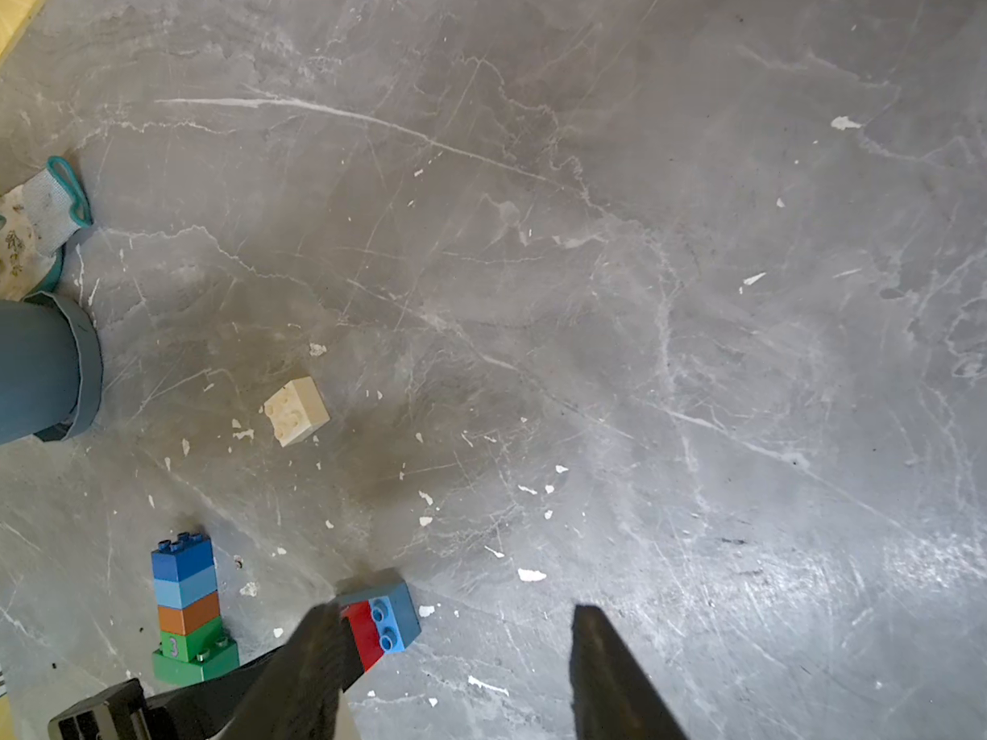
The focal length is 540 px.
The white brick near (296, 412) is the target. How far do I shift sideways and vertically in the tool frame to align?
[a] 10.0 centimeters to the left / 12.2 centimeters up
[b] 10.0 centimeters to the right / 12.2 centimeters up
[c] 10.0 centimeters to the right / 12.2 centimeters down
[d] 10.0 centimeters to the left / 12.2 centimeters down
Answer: d
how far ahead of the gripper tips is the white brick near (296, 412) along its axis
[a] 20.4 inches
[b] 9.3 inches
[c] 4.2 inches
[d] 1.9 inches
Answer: b
